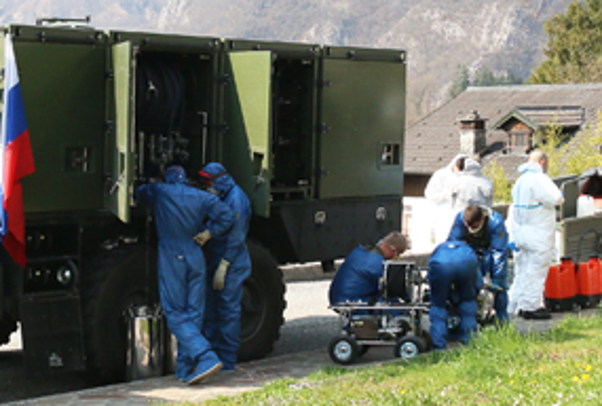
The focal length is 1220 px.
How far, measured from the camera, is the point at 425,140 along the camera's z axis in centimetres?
5282

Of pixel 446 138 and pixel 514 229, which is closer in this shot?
pixel 514 229

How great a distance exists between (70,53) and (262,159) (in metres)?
2.15

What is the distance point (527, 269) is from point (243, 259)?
4058mm

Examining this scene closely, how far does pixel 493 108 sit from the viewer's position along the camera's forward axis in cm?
5317

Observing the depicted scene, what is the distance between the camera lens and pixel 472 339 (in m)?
10.7

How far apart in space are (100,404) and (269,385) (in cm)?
134

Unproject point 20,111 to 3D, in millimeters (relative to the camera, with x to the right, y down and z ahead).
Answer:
(-2177, -708, 9312)

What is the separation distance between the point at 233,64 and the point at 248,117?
51 centimetres

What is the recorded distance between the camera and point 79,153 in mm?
10259

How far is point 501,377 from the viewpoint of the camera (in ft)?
30.9

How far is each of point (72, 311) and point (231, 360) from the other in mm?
1523

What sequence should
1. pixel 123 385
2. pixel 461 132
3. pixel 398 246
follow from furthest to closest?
pixel 461 132 → pixel 398 246 → pixel 123 385

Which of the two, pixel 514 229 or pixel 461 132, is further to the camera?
pixel 461 132

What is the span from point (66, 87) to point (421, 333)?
387 centimetres

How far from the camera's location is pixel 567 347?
426 inches

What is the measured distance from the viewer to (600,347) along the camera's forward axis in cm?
1068

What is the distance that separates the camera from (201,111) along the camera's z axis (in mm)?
11380

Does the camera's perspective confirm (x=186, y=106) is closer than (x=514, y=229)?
Yes

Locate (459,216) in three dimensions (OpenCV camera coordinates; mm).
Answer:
(1511, 125, 12008)

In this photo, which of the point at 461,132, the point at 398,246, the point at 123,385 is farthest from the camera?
the point at 461,132

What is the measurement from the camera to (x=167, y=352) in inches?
416

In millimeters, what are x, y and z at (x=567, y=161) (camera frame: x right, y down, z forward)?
(6342, -1011, 30133)
